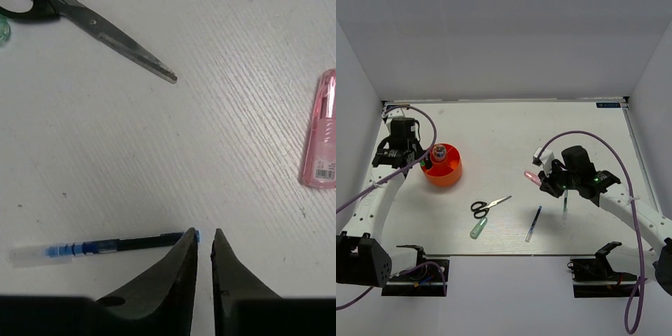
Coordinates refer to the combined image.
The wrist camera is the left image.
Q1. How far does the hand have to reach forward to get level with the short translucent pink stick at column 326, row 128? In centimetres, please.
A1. Approx. 11.3 cm.

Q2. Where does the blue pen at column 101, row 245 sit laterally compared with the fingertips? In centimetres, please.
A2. My estimate is 8.0 cm left.

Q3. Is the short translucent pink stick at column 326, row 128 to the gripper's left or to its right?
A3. Right, that's it.

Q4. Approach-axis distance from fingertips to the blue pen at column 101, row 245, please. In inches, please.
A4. It's 2.1 in.

